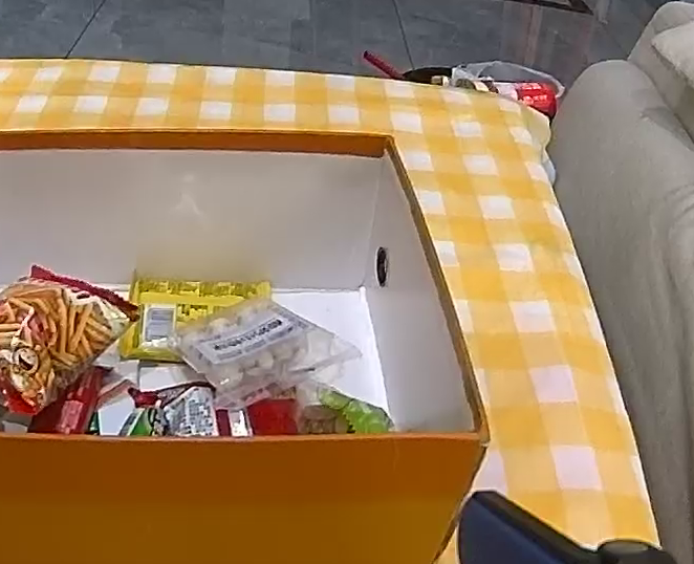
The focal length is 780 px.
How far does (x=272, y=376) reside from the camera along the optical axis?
1.265ft

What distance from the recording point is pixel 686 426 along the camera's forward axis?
0.608 metres

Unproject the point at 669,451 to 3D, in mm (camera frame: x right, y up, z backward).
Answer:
(278, -138, -619)

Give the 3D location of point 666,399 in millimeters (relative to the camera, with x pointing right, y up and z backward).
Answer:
(282, -99, -644)

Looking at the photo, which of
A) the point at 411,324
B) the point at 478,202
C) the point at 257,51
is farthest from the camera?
the point at 257,51

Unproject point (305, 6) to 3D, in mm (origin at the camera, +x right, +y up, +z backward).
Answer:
(-95, 745, -2046)

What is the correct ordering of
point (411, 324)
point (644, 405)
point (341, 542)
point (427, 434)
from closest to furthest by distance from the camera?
point (427, 434) < point (341, 542) < point (411, 324) < point (644, 405)

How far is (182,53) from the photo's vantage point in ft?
5.669

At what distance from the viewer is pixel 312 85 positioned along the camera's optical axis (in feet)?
2.383

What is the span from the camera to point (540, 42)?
2.066 meters

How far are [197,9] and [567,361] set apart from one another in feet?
5.696

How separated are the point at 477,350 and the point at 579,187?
46.9 cm

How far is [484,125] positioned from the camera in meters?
0.710

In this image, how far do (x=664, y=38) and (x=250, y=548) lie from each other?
69.3 cm

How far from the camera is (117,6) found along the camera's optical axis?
1.938m

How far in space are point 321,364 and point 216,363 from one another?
6.7 cm

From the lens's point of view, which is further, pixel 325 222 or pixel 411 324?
pixel 325 222

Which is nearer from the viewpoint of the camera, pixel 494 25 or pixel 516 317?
pixel 516 317

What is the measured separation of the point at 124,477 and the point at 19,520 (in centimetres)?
5.5

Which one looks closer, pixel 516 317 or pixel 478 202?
pixel 516 317

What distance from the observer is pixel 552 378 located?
1.539ft

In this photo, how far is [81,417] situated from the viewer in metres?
0.370

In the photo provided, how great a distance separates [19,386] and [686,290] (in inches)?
22.28
